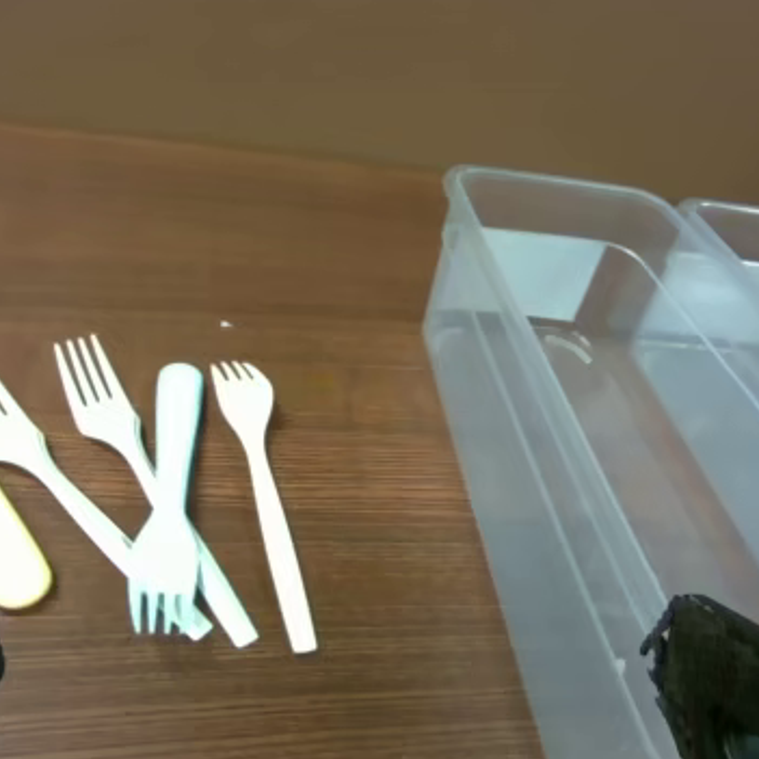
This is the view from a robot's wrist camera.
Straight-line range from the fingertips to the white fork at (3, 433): 256 mm.
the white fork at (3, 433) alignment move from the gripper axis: Left by 144 mm, down by 84 mm.
